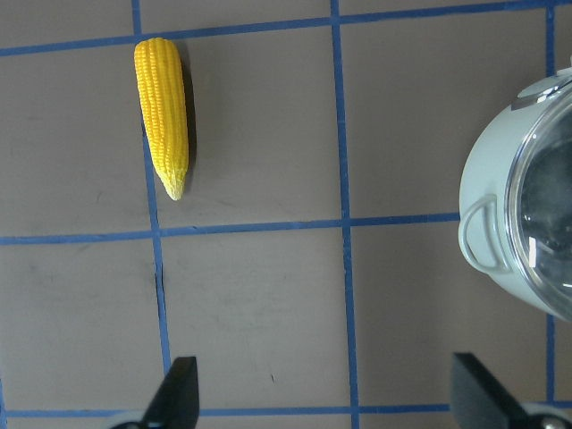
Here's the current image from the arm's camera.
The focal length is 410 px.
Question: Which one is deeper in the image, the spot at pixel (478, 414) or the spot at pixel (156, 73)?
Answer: the spot at pixel (156, 73)

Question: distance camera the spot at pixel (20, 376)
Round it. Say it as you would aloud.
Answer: twenty-two inches

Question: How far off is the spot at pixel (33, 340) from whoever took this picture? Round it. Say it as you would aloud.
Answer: twenty-two inches

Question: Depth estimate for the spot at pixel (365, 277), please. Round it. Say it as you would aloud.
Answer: twenty inches

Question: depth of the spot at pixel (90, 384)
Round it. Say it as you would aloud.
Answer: twenty-two inches

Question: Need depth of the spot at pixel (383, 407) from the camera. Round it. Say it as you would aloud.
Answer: twenty-one inches

